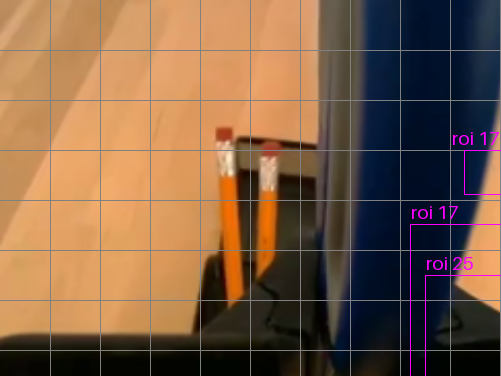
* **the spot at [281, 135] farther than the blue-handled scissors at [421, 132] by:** 321 millimetres.
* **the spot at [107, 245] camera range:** 313 millimetres.
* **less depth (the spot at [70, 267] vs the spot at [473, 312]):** The spot at [473, 312].
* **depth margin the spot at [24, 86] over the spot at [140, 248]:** 70 millimetres.
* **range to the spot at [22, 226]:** 318 millimetres.
